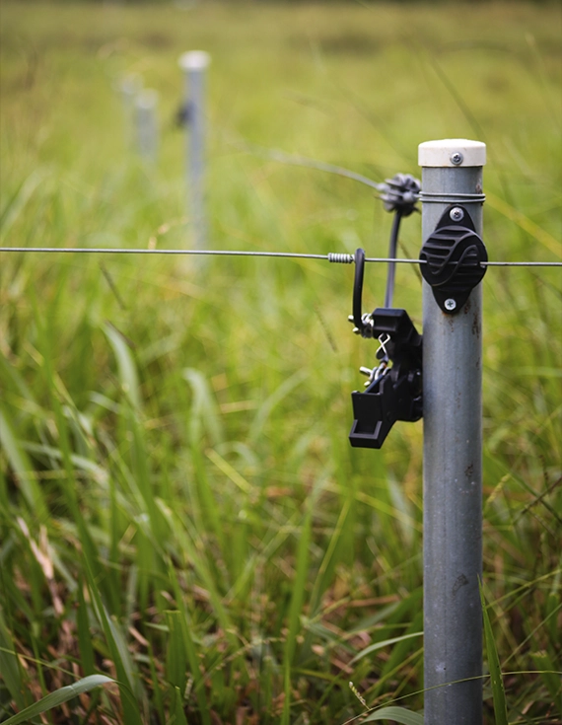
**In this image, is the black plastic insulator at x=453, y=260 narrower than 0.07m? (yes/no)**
yes

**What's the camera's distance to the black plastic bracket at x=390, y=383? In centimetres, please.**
The depth is 85.6cm.

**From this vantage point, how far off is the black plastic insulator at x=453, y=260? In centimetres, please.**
Around 82.6cm.

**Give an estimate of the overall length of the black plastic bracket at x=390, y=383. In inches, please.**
Maybe 4.0in.

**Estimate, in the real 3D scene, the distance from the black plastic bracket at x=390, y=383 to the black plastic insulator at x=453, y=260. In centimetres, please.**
~10.1cm

